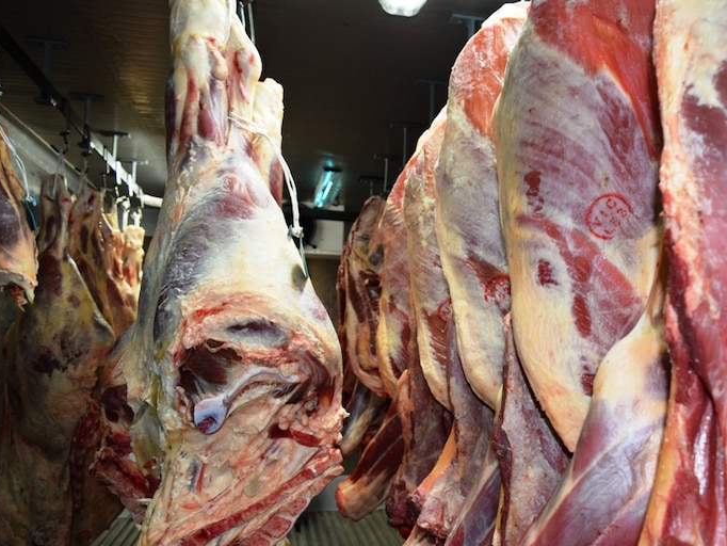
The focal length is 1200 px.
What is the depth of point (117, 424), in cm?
174.3
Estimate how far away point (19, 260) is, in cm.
174.7
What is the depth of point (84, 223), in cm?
262.3
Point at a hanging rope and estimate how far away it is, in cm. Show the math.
Position in the image: (288, 183)
Edges: (237, 113), (307, 275)
Apparent size = √((307 - 237)² + (275 - 113)²) = 176 px
True size ≈ 26.0 cm
Depth = focal length × true size / apparent size = 1200 × 26.0 / 176 = 177.3 cm
